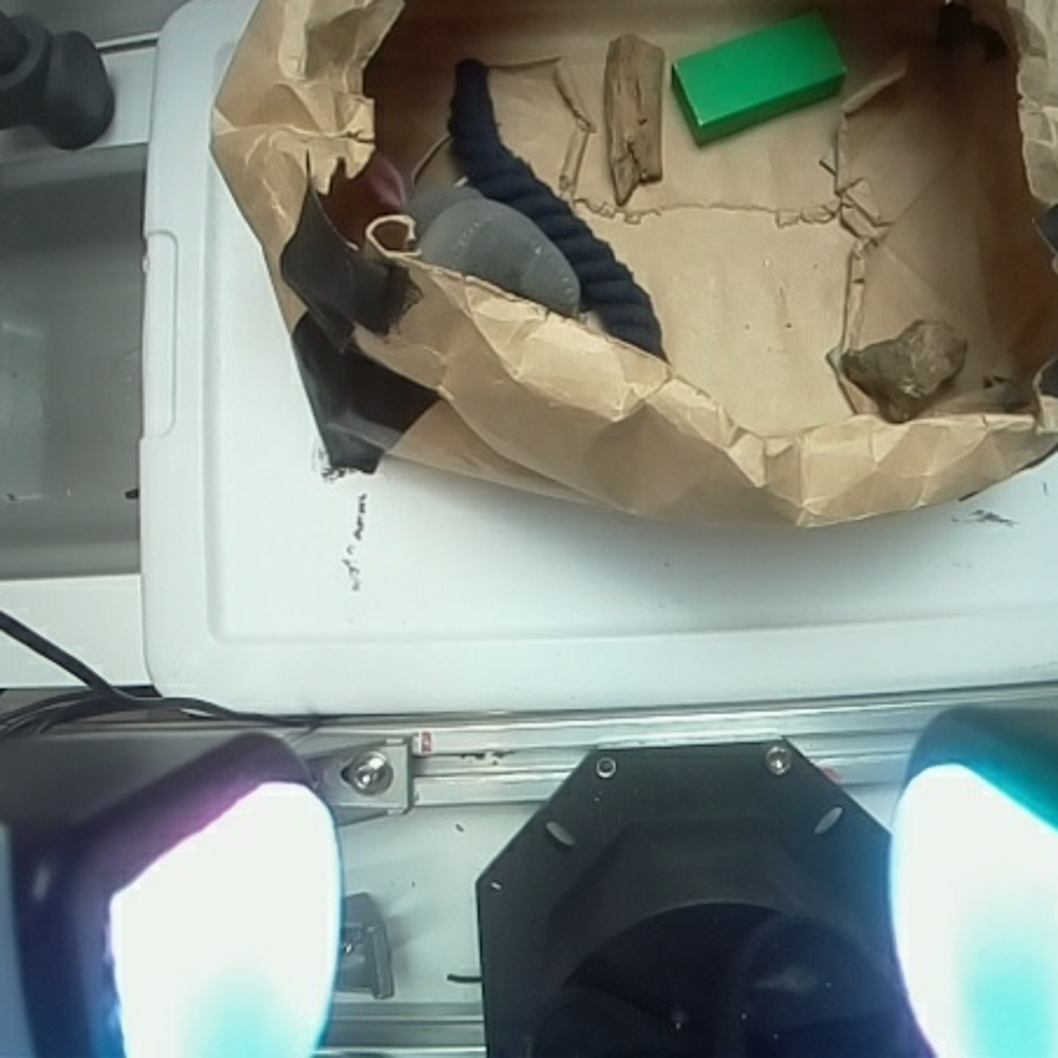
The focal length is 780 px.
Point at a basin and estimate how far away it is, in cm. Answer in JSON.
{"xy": [55, 380], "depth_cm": 30.6}
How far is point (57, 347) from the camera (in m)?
0.307
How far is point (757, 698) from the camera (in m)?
0.287
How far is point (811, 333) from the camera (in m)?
0.300
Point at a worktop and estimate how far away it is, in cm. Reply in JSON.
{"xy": [698, 602], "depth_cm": 29.0}
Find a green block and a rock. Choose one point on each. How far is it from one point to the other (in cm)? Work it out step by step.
Green block: at (757, 76), depth ~ 29.4 cm
Rock: at (911, 366), depth ~ 26.7 cm
Difference in the image plane ~ 12.8 cm
Depth difference = 29.4 - 26.7 = 2.7 cm
Straight-line distance = sqrt(difference in the image plane**2 + depth difference**2) = sqrt(12.8**2 + 2.7**2) = 13.1 cm
